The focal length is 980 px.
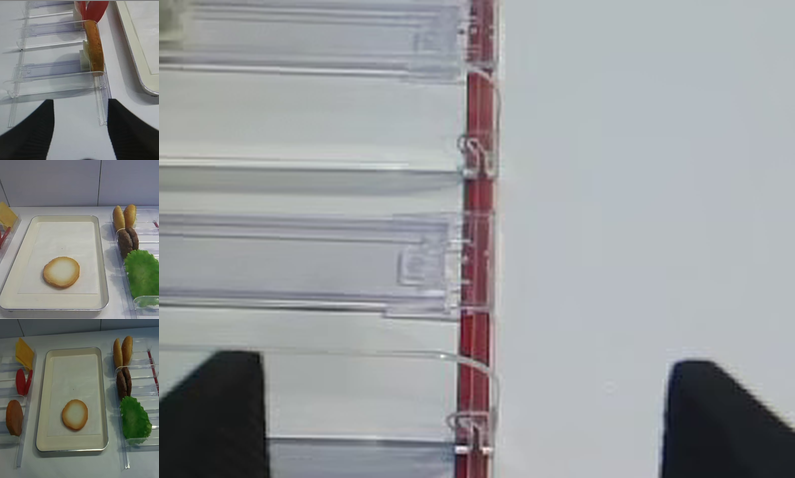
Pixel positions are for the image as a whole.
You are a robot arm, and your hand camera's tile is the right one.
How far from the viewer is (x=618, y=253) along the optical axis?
34.2 centimetres

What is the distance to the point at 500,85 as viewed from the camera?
15.16 inches

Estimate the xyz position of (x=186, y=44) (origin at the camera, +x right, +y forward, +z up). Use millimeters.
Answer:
(-117, 393, 78)

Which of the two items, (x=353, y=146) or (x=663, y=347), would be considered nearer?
(x=663, y=347)

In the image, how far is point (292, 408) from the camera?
0.306 metres

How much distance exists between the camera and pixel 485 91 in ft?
1.256

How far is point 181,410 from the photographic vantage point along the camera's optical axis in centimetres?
10.0

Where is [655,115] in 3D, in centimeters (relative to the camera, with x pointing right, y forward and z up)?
(6.9, 37.8, 4.8)

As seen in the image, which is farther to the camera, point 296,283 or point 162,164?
point 162,164

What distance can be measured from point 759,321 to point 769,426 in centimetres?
23.7

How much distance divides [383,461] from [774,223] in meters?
0.161

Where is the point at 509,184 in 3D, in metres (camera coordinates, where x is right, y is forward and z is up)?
(0.012, 0.358, 0.020)

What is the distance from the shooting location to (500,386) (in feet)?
1.025

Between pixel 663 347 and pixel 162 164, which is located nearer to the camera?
pixel 663 347

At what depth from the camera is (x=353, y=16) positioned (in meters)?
0.404

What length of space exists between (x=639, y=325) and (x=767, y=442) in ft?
0.758

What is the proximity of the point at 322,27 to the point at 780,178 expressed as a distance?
0.624 feet

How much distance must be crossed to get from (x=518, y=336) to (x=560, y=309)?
17 millimetres

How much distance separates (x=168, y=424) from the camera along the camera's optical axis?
0.318 ft

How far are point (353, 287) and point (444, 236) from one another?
3.7 centimetres

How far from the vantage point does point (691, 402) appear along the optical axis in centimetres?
10.8

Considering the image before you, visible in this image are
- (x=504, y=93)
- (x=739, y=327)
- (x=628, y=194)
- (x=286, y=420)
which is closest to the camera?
(x=286, y=420)

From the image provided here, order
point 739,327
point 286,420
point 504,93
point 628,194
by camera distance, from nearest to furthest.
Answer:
point 286,420, point 739,327, point 628,194, point 504,93
